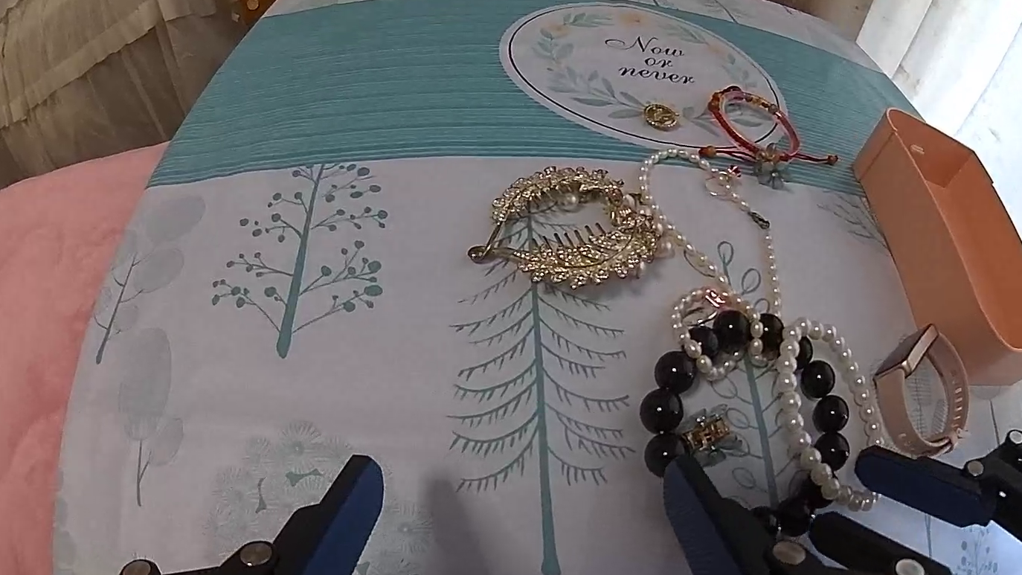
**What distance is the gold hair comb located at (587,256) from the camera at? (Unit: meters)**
Approximately 0.16 meters.

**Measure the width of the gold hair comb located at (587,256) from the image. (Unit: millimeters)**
Approximately 69 millimeters.

